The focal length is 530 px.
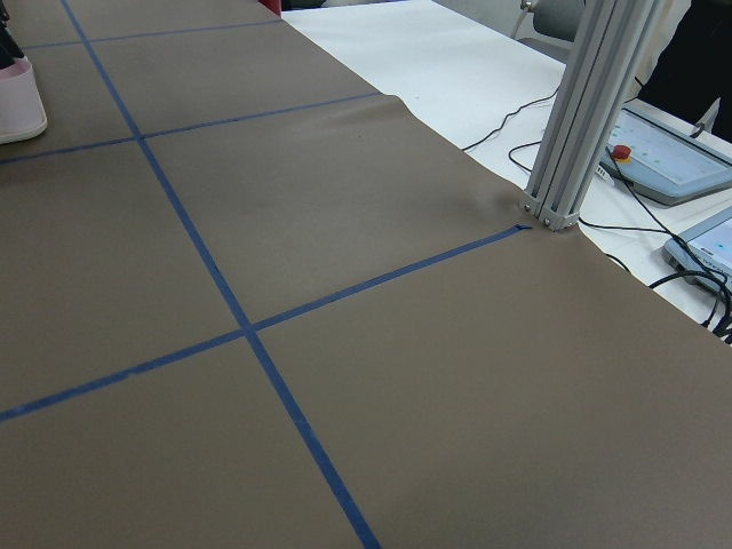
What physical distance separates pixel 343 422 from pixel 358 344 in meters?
0.082

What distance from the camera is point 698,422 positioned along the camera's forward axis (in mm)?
444

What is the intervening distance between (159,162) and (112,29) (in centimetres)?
53.9

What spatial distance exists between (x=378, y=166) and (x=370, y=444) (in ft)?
1.365

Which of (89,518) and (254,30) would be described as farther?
(254,30)

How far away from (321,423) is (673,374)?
1.058 ft

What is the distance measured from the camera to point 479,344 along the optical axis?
493mm

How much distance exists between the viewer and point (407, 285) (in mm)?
546

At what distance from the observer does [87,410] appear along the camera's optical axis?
412mm

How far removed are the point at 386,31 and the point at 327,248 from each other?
1096 millimetres

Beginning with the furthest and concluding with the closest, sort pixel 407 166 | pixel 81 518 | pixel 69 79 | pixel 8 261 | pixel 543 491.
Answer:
pixel 69 79 → pixel 407 166 → pixel 8 261 → pixel 543 491 → pixel 81 518

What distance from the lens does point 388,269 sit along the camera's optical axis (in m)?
0.562

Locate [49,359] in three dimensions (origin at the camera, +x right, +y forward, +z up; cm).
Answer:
(-26.7, 44.4, -7.3)

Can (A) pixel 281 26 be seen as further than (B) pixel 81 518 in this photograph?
Yes

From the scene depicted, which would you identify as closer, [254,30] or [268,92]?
[268,92]

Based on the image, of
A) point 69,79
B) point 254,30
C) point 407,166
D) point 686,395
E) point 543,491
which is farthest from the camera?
point 254,30

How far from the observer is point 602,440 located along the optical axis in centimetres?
42.5

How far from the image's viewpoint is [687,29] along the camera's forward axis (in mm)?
1251

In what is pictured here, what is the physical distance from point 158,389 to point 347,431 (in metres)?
0.158

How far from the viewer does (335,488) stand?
379mm

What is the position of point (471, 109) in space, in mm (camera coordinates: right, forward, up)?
(223, 1128, 349)

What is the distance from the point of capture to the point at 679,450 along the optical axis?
0.423 meters

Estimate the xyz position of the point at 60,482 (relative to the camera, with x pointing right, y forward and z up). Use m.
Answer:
(-0.215, 0.368, -0.146)
